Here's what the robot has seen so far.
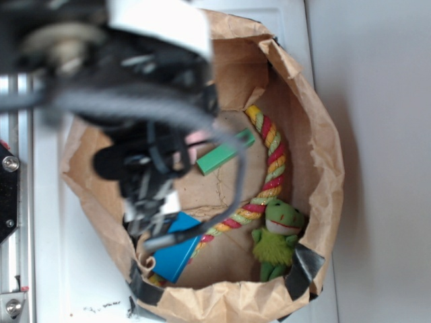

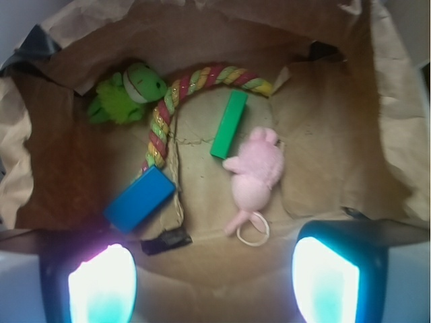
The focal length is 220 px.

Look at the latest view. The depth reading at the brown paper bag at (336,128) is 21.1 cm.
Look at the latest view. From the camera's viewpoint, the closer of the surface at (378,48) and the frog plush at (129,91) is the surface at (378,48).
